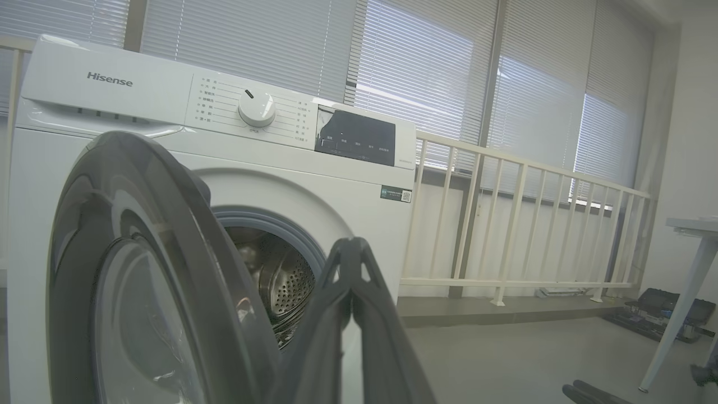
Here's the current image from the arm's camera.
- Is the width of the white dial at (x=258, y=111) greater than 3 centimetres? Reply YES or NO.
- YES
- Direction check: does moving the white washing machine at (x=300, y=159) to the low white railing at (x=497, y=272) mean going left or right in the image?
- right
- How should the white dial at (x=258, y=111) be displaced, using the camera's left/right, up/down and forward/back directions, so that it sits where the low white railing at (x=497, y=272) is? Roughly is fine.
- right by 90 centimetres, down by 55 centimetres, forward by 109 centimetres
